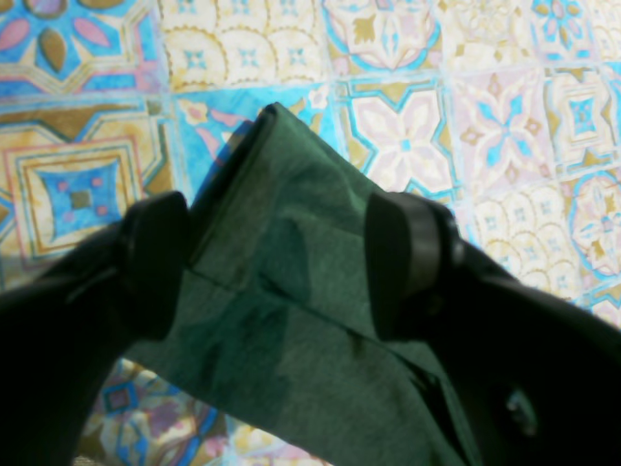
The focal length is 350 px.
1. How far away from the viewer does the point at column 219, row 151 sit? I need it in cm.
In camera coordinates, the point at column 219, row 151 has a depth of 17.6 centimeters.
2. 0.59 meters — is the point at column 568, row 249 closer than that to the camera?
Yes.
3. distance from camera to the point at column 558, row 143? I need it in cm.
The point at column 558, row 143 sits 28.5 centimeters from the camera.
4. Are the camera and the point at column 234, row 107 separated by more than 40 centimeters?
No.
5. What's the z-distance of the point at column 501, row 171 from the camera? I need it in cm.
From the lens, the point at column 501, row 171 is about 25.8 centimeters away.
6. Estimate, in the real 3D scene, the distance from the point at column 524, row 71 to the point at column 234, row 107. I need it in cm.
From the point at column 524, row 71 to the point at column 234, row 107 it is 22.8 centimeters.
